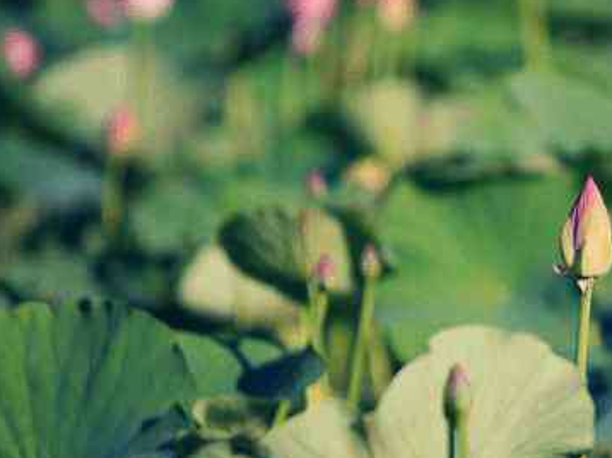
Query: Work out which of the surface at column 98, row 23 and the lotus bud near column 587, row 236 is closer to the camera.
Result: The lotus bud near column 587, row 236.
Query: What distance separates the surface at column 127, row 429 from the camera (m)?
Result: Estimated at 2.126 m.
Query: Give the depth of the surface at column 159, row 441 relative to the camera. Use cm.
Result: Roughly 207.3 cm.
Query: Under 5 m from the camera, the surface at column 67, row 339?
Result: yep
